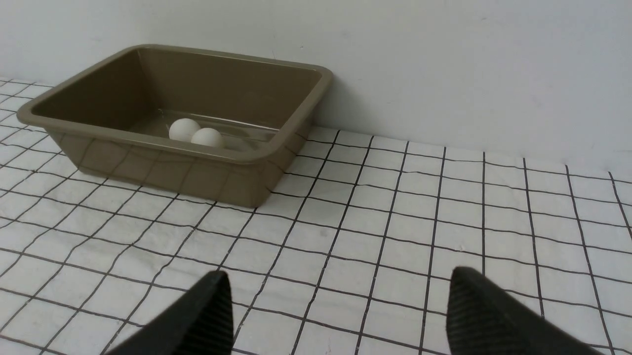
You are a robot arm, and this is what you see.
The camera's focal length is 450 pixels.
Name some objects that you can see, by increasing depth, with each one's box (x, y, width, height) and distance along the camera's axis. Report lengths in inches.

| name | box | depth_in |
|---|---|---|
| white ball | [191, 128, 34, 20] | 21.8 |
| white ball | [169, 118, 31, 24] | 22.6 |
| brown plastic bin | [17, 45, 315, 162] | 23.6 |

